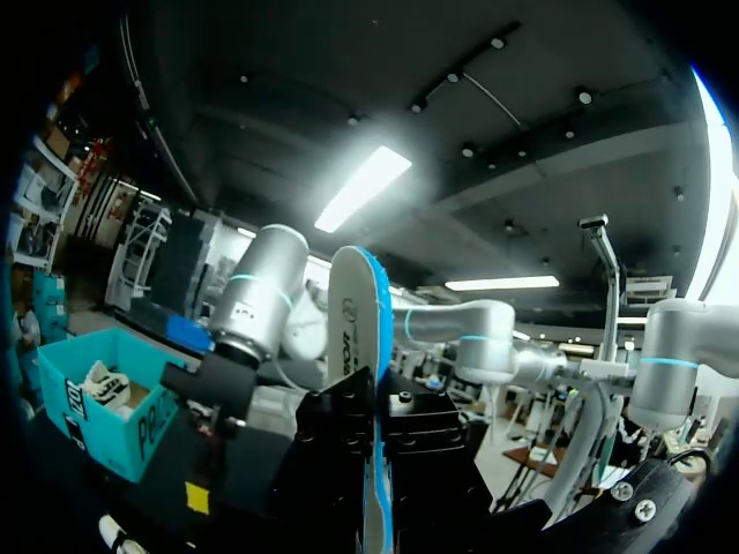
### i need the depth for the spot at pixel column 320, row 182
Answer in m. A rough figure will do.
2.98 m

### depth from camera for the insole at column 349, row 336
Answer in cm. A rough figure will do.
13 cm

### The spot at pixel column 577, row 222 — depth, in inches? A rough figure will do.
84 in

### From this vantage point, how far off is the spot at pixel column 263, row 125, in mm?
2085 mm

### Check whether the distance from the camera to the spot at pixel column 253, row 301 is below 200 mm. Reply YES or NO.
NO

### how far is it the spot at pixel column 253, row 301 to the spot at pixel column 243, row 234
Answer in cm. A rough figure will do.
515 cm

